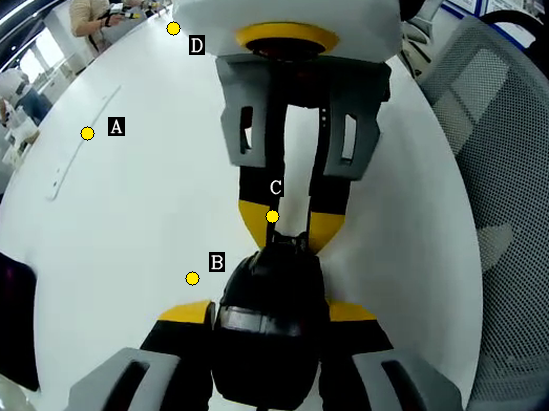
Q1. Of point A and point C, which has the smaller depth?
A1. point C

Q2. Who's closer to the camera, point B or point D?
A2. Looks like point B.

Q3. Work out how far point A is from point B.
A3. It comes to 39.1 centimeters.

